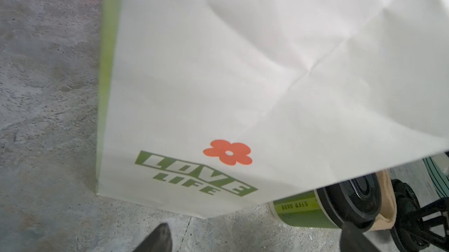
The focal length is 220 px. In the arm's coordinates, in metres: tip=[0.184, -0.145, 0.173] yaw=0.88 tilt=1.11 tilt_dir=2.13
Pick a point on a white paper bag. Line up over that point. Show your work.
White paper bag: pixel (311, 54)
Where the gripper would land: (159, 245)
Offset right in the picture ≈ -0.019 m (as if seen from straight overhead; perspective puts the point's pixel right of the landing spot)
Offset up in the picture ≈ 0.036 m
Picture right, in the arm's axes = (cos(yaw), sin(yaw)) = (cos(0.88), sin(0.88)) = (0.637, 0.771)
Picture up, in the arm's axes = (-sin(yaw), cos(yaw)) = (-0.771, 0.637)
Move = offset right × picture right + offset up × picture up = -0.019 × (0.637, 0.771) + 0.036 × (-0.771, 0.637) = (-0.040, 0.008) m
New position = tip + move = (0.184, -0.145) + (-0.040, 0.008) = (0.144, -0.137) m
Length of the move = √((-0.040)² + 0.008²) = 0.041 m
Lined up already (within 0.02 m)? 0.041 ≥ 0.02, so no
